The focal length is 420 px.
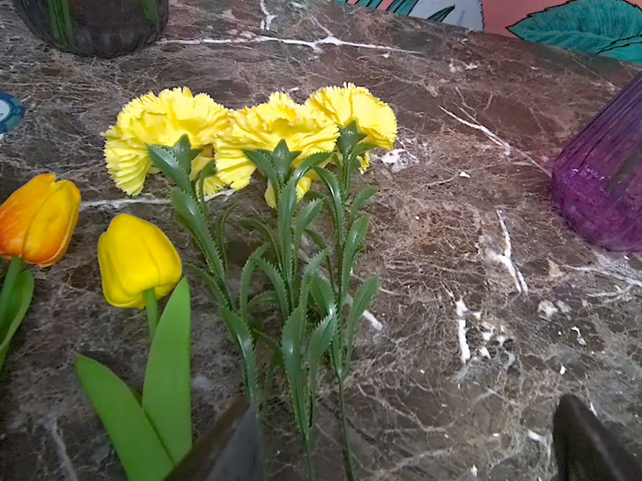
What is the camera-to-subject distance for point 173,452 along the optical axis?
20.5 cm

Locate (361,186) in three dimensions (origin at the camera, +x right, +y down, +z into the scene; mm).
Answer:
(32, -40, 322)

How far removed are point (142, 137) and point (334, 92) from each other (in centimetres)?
11.9

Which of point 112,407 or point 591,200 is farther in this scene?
point 591,200

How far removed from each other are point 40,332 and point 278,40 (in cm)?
29.6

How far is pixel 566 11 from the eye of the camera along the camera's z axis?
1.701 feet

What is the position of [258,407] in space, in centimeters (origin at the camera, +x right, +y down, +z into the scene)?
(-2.7, 7.5, 23.2)

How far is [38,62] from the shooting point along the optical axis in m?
0.346

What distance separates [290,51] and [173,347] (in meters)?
0.286

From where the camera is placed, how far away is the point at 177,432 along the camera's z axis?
20.8cm

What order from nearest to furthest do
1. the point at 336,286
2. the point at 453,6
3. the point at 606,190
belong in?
the point at 336,286, the point at 606,190, the point at 453,6

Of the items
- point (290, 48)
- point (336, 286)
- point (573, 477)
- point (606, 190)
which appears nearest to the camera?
point (573, 477)

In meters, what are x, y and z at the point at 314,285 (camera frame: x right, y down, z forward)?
(-0.001, 0.021, 0.241)

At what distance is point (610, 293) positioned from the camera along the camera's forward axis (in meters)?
0.296

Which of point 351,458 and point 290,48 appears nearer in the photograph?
point 351,458

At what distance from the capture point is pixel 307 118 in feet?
0.866

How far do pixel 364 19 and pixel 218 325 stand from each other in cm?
36.6

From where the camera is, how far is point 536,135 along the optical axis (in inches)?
15.55

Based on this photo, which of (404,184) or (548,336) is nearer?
(548,336)

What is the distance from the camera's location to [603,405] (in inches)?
9.84

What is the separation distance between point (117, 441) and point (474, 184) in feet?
0.907

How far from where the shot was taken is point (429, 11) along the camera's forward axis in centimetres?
52.2

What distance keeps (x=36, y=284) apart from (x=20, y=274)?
0.010 m
